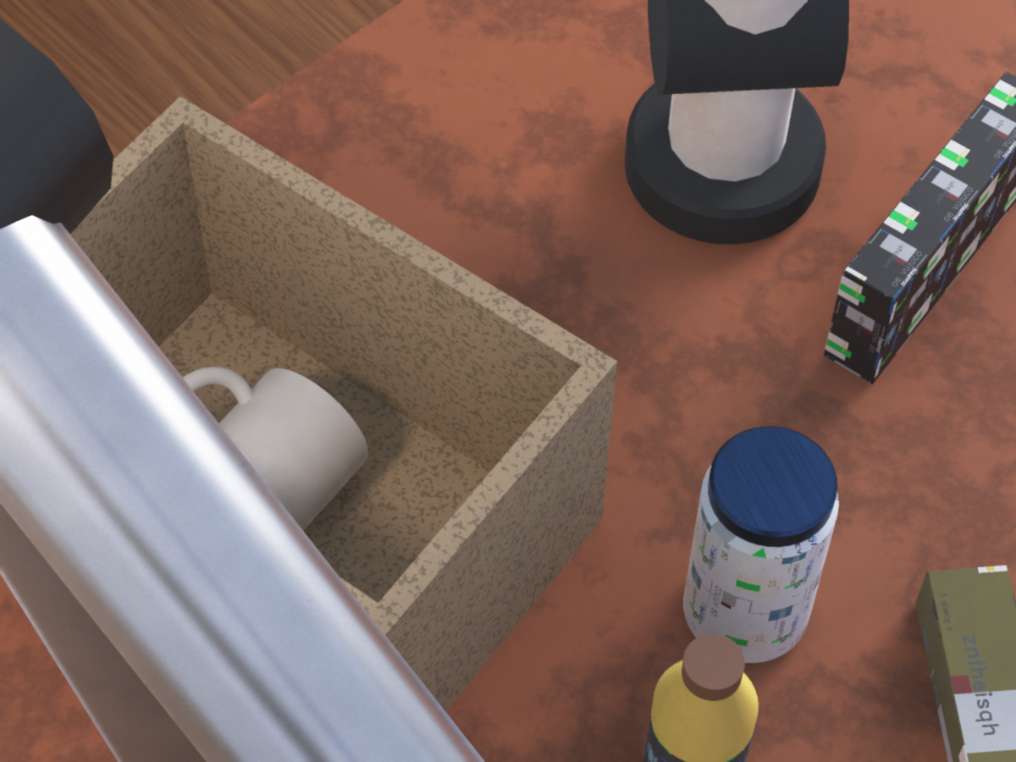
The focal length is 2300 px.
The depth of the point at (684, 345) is 1.4 metres.
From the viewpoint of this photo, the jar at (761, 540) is 1.2 metres away.
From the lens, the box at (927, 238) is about 1.3 metres away.
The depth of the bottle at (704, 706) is 1.1 metres.
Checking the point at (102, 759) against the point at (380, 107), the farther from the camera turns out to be the point at (380, 107).
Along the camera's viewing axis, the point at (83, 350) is 0.7 metres out.
